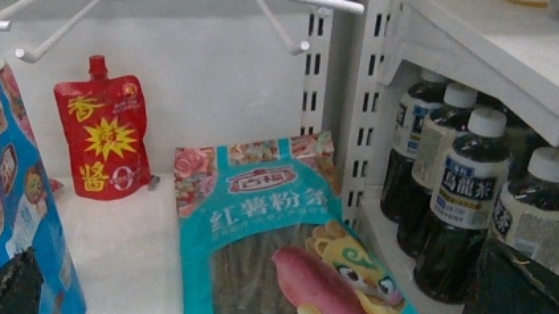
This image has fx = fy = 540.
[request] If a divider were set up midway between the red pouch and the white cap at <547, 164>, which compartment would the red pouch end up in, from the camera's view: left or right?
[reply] Left
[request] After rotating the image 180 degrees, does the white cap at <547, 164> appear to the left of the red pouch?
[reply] Yes
